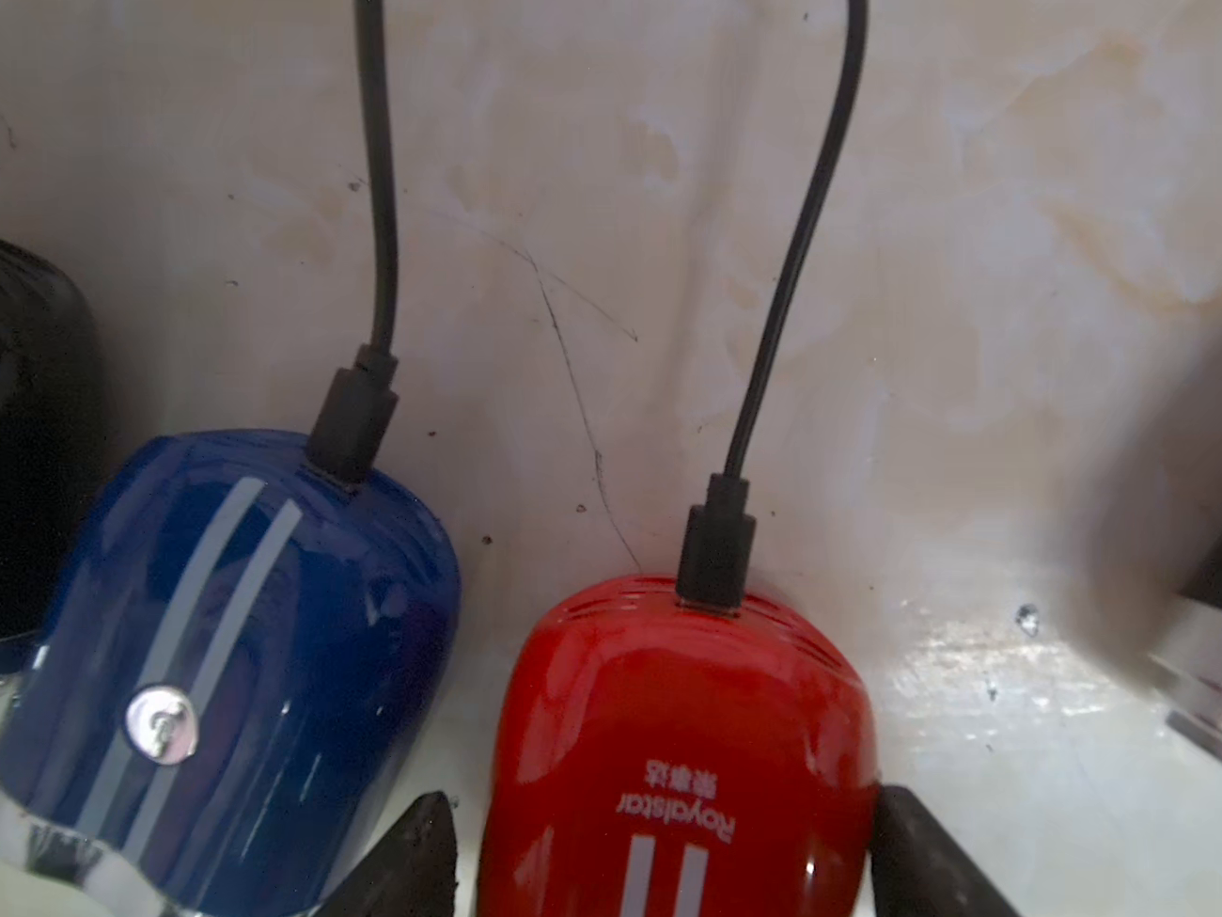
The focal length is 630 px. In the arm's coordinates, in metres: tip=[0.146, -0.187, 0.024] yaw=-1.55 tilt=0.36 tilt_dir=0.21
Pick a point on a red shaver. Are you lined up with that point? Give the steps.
Red shaver: at (670, 816)
Going straight down, the gripper lands at: (650, 837)
Offset right in the image ≈ 0.003 m
Offset up in the image ≈ 0.012 m
Image right, in the arm's axes = (cos(yaw), sin(yaw)) = (cos(-1.55), sin(-1.55)) = (0.021, -1.000)
Image up, in the arm's axes = (-sin(yaw), cos(yaw)) = (1.000, 0.021)
Move = offset right * image right + offset up * image up = 0.003 * (0.021, -1.000) + 0.012 * (1.000, 0.021) = (0.012, -0.003) m
Target = tip + move = (0.146, -0.187) + (0.012, -0.003) = (0.158, -0.190) m
Length of the move = sqrt(0.012^2 + (-0.003)^2) = 0.012 m
Lined up (within 0.02 m)? 0.012 < 0.02, so yes
